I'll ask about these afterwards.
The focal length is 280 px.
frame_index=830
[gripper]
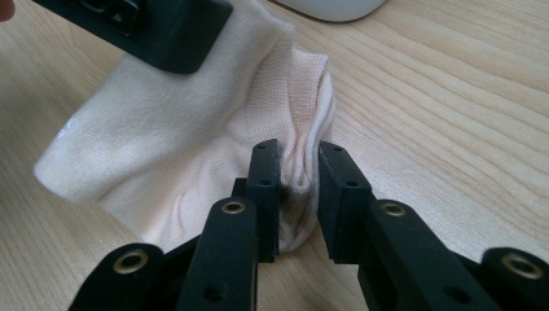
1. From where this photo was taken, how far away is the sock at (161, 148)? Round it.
About 3 inches
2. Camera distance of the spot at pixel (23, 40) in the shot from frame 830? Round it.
About 7 inches
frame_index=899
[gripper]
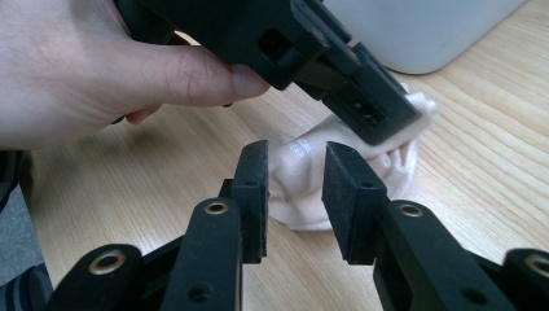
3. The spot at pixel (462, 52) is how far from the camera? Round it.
About 8 inches
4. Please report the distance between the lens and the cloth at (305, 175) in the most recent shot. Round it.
About 4 inches
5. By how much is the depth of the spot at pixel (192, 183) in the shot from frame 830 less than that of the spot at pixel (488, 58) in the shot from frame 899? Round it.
4 inches
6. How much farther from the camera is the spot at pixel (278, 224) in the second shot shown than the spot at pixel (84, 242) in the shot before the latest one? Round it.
1 inch
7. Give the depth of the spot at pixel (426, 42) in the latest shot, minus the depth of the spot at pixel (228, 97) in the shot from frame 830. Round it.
3 inches
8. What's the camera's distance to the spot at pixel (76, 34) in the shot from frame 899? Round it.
About 3 inches
